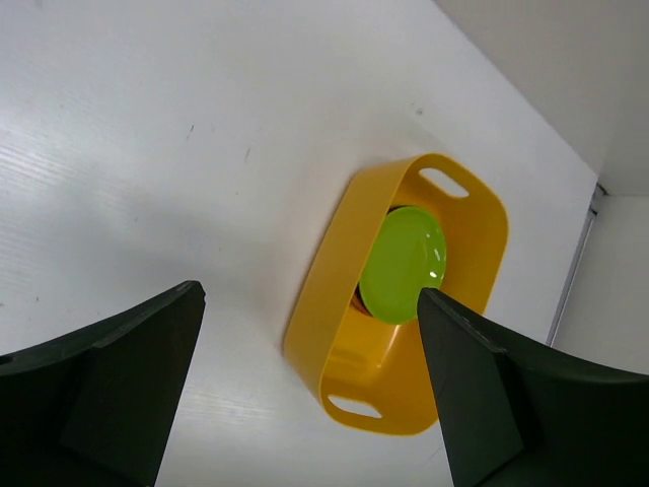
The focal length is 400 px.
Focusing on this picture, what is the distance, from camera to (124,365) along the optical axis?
0.093 metres

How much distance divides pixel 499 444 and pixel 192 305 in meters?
0.103

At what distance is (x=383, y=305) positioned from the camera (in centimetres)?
50.5

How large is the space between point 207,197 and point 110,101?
0.124 m

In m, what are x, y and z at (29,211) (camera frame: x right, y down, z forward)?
(-0.257, -0.031, 0.343)

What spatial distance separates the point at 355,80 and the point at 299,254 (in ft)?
0.746

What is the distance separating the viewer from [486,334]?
95 millimetres

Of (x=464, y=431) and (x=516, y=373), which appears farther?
(x=464, y=431)

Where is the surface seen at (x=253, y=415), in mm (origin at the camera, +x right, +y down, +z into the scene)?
(-88, 206, 486)

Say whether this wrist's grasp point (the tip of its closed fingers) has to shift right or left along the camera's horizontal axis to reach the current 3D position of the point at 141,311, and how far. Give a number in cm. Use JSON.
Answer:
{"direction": "left", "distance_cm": 4.4}

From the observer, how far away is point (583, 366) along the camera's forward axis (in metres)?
0.073

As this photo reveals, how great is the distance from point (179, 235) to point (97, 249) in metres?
0.076

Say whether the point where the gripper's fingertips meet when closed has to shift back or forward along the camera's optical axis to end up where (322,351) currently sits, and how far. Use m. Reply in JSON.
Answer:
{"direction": "forward", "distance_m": 0.248}

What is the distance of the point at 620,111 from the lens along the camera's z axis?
622 mm

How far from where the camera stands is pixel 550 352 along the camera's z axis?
0.279 ft

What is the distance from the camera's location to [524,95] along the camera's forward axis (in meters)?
0.669

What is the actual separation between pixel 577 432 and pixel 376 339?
1.724 feet

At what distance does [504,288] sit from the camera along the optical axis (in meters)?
0.719

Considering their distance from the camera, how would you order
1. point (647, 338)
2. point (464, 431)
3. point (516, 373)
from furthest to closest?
point (647, 338) → point (464, 431) → point (516, 373)

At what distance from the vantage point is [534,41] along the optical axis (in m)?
0.546

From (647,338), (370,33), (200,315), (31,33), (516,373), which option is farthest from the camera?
(647,338)

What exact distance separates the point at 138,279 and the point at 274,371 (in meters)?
0.199

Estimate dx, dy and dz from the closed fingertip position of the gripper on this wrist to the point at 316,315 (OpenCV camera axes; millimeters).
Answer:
(-2, 57, 283)

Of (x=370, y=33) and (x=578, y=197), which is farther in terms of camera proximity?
(x=578, y=197)

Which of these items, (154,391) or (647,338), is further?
(647,338)

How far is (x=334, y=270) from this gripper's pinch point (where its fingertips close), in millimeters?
287

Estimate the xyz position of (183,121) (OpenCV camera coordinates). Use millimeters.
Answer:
(-142, -126, 398)
